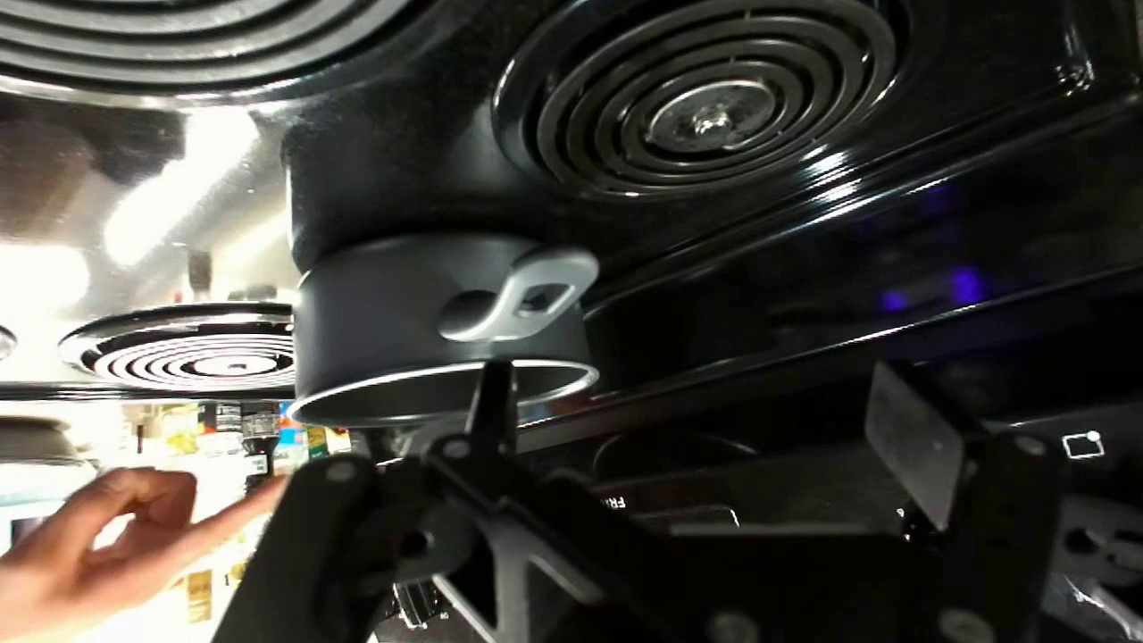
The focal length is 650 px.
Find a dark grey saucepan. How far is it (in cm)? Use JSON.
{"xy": [426, 304], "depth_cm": 34.0}
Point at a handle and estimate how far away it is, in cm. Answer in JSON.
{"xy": [554, 273], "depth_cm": 21.1}
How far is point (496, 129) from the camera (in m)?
0.28
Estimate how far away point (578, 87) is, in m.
0.25
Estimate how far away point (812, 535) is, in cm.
9.6
